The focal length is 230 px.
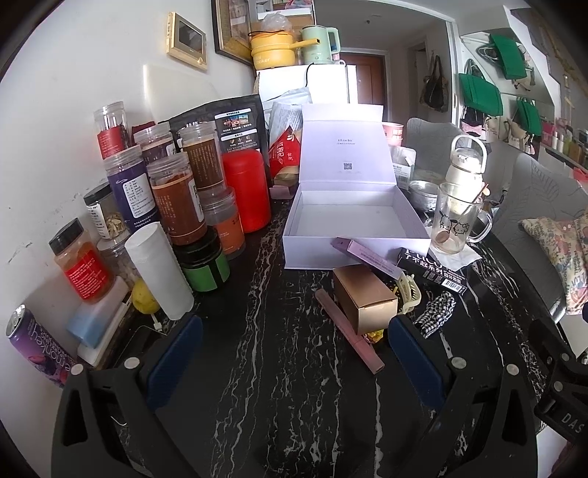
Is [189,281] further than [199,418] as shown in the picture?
Yes

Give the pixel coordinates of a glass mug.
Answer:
[456,221]

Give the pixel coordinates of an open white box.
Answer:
[353, 235]

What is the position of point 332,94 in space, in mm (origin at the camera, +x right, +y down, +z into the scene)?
(201, -772, 929)

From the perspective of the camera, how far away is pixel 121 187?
0.218 meters

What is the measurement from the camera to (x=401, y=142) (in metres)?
0.578

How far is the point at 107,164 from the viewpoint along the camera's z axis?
196 mm

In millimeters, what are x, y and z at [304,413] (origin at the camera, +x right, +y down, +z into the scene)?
(11, 157, 174)

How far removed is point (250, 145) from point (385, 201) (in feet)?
1.086

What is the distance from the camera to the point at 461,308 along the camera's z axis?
0.243 metres

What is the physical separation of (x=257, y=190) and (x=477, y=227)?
0.502m

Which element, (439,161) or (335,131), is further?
(439,161)

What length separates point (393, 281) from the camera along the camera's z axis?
28.3 centimetres

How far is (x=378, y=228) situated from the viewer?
0.413 metres

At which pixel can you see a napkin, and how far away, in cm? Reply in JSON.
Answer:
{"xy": [464, 256], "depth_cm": 32.2}

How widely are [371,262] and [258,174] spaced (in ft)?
0.857

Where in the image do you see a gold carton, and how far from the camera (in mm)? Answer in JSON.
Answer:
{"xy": [364, 296], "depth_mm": 214}

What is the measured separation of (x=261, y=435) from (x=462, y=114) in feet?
7.548

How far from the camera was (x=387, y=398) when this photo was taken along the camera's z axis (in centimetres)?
17.4

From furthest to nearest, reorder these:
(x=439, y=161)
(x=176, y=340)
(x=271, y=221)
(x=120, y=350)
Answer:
1. (x=439, y=161)
2. (x=271, y=221)
3. (x=120, y=350)
4. (x=176, y=340)

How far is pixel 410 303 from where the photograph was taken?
0.733 ft
